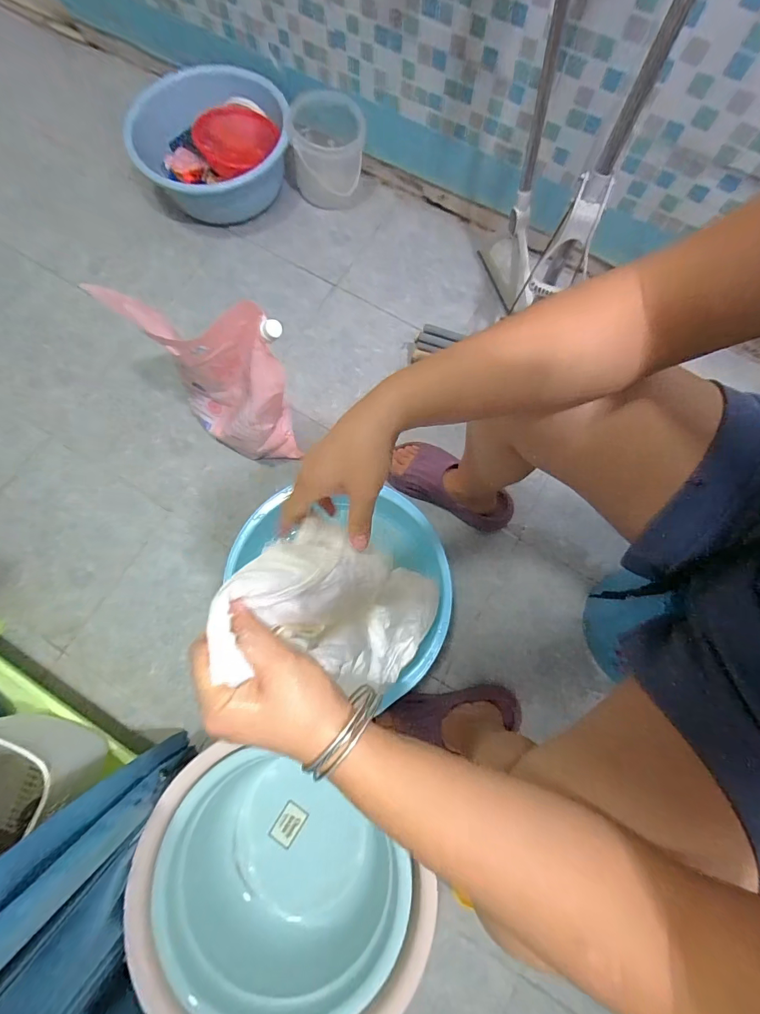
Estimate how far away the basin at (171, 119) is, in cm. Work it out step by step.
Edge pixels: (123, 142), (288, 142)
Real span ≈ 38.0 cm
Apparent span = 288 - 123 = 165 px
Focal length ≈ 410 px
Distance from the camera = focal length * real span / apparent span = 410 * 38.0 / 165 = 94.4 cm
